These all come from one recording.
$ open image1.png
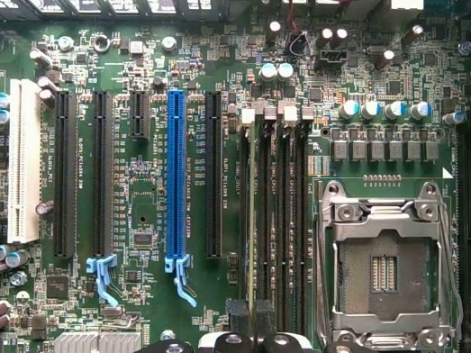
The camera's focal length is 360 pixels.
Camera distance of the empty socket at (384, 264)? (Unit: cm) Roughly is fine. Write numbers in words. Twenty centimetres
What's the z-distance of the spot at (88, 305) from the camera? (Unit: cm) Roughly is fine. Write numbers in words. Twenty centimetres
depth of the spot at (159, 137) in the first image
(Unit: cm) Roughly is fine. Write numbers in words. Twenty centimetres
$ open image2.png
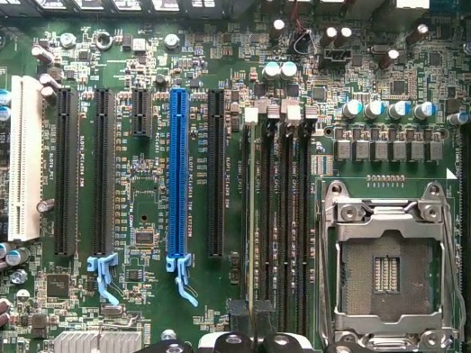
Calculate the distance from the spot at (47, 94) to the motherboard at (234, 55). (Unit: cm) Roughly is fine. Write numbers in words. Ten centimetres
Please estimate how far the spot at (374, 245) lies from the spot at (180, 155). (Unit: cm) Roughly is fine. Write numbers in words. Twelve centimetres
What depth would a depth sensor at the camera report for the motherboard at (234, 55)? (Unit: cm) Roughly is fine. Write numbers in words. Twenty centimetres
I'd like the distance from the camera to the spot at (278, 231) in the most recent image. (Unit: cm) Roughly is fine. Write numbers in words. Twenty centimetres
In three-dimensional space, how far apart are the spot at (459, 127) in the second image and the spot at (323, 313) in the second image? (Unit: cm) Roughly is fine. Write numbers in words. Thirteen centimetres
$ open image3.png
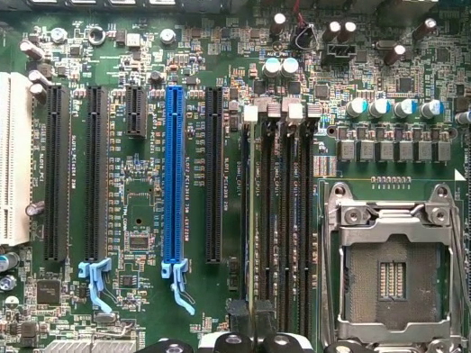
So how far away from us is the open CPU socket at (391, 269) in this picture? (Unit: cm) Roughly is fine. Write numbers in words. Nineteen centimetres
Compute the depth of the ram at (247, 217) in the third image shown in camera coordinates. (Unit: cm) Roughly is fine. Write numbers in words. Nineteen centimetres
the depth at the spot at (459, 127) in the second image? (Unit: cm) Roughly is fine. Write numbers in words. Twenty centimetres
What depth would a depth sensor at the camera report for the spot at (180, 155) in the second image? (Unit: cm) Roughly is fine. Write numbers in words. Nineteen centimetres
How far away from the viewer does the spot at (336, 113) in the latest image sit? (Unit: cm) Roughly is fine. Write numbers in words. Nineteen centimetres
